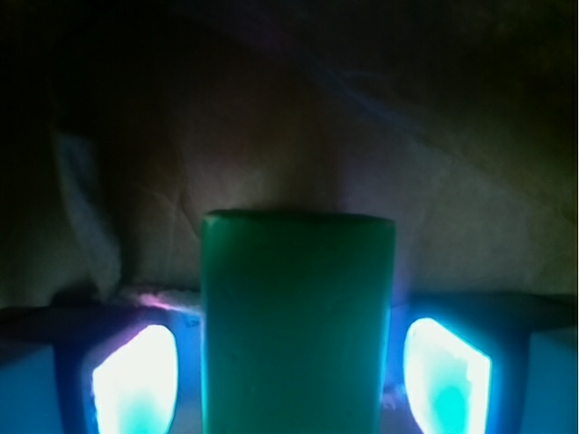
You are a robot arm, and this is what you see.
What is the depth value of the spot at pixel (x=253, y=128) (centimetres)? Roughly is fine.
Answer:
That's 8 centimetres.
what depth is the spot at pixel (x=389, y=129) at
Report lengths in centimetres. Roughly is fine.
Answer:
The spot at pixel (x=389, y=129) sits about 8 centimetres away.
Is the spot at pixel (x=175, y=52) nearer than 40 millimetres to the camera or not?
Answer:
no
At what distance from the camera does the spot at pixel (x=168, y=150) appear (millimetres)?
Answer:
Depth: 82 millimetres.
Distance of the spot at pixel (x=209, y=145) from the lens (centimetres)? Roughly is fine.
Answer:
Estimated at 8 centimetres.
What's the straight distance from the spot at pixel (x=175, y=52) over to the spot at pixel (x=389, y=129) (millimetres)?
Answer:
The distance is about 63 millimetres.
